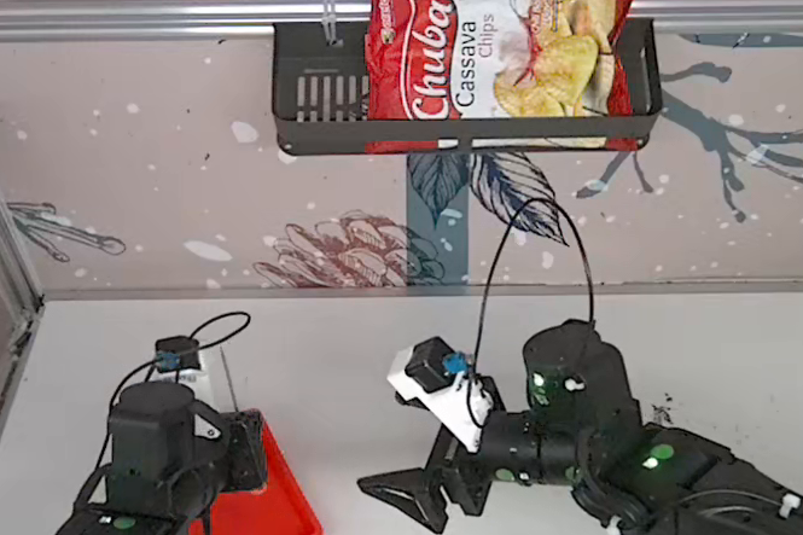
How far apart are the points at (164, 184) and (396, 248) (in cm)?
32.2
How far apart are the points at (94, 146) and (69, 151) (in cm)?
4.2
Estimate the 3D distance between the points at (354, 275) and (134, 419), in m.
0.651
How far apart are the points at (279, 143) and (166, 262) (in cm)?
37.8
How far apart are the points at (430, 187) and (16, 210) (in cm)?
55.1
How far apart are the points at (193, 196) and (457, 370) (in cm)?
63.1
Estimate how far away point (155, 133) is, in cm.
109.1
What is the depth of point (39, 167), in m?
1.110
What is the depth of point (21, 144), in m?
1.087
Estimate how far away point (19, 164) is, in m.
1.105
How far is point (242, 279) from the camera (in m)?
1.262
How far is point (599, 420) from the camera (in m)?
0.618
